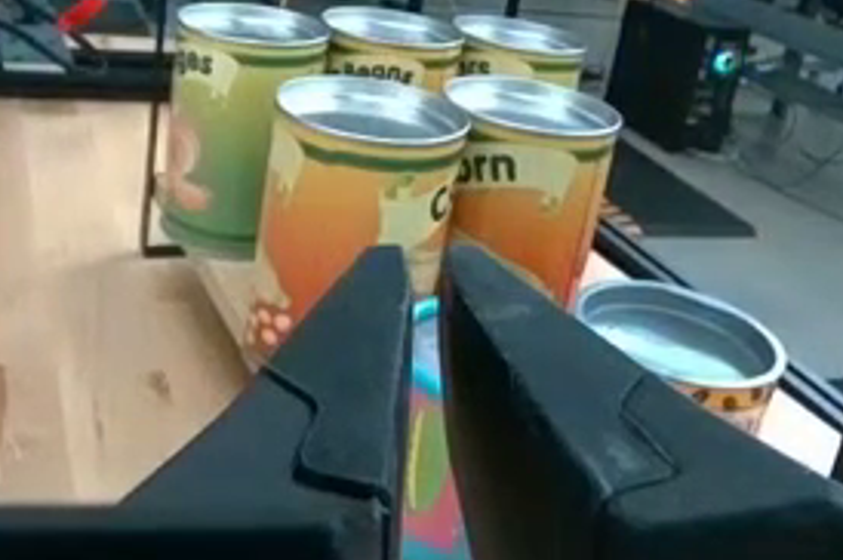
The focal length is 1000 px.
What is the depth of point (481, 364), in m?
0.084
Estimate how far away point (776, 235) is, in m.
2.929
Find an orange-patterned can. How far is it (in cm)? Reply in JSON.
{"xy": [533, 167], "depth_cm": 35.6}
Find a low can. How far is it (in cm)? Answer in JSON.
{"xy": [699, 346], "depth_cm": 30.7}
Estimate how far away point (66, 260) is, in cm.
50.5
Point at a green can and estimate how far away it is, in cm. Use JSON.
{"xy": [247, 44], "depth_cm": 41.4}
